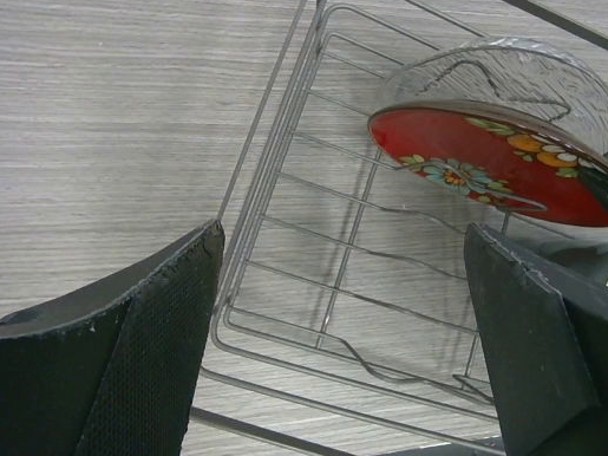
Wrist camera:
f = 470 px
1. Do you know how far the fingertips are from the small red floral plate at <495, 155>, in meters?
0.137 meters
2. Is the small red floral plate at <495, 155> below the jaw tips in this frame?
no
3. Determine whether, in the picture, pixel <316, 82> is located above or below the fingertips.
above
